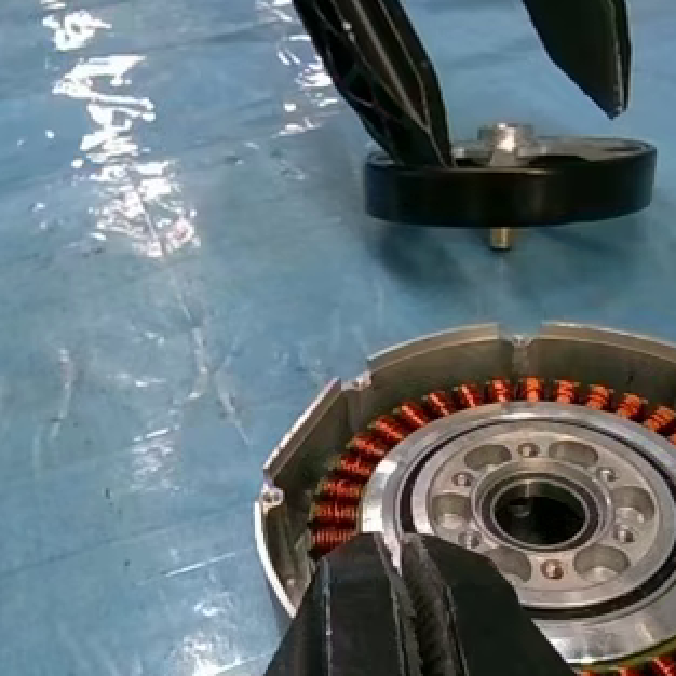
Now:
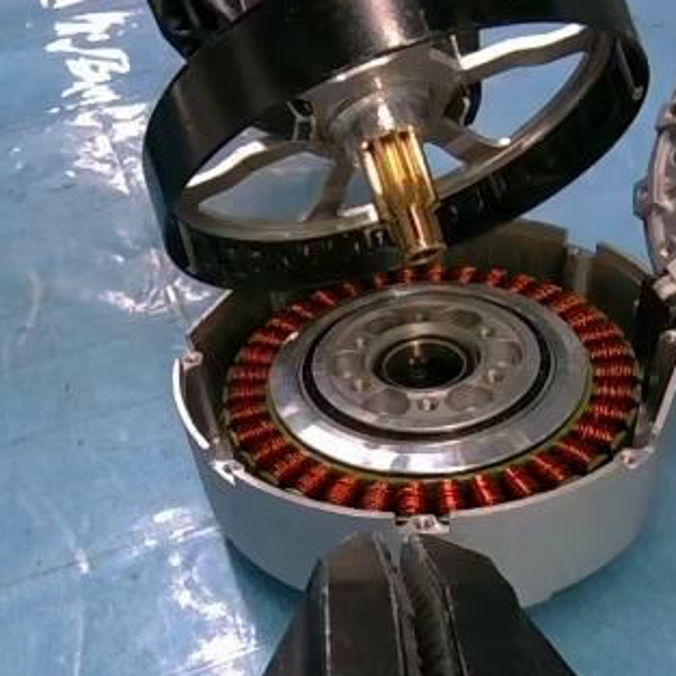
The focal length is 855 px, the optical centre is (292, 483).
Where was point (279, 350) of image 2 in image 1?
[368, 483]
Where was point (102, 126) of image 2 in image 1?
[131, 182]
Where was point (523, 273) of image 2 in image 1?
[632, 392]
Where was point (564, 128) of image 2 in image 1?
moved
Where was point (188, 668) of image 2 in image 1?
out of view
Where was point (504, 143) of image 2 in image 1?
moved
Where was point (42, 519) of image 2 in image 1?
[87, 661]
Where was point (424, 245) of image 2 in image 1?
moved
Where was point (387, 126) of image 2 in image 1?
moved
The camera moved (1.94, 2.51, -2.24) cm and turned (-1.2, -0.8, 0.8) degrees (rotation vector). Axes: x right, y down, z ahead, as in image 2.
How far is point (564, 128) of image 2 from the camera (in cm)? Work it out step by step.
Same point in image 1: it moved, so can't triangulate
Estimated depth ≈ 16.4 cm
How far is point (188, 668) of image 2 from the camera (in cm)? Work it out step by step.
Same point in image 1: out of view, so can't triangulate
Estimated depth ≈ 16.5 cm
